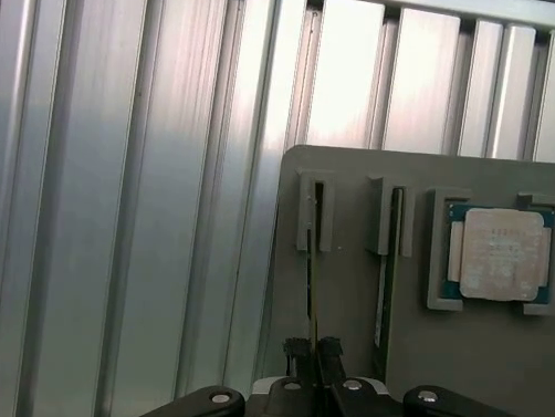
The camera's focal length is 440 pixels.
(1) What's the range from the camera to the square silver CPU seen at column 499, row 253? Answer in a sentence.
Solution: Its depth is about 20 cm.
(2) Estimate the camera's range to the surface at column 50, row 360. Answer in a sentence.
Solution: It's roughly 22 cm from the lens.
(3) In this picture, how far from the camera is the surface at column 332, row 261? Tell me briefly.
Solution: Roughly 21 cm.
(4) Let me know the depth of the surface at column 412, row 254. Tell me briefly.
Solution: Estimated at 21 cm.
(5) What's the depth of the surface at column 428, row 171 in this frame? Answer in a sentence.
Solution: The surface at column 428, row 171 sits about 21 cm away.
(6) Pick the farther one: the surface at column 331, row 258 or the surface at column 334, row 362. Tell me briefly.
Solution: The surface at column 331, row 258, I'd say.
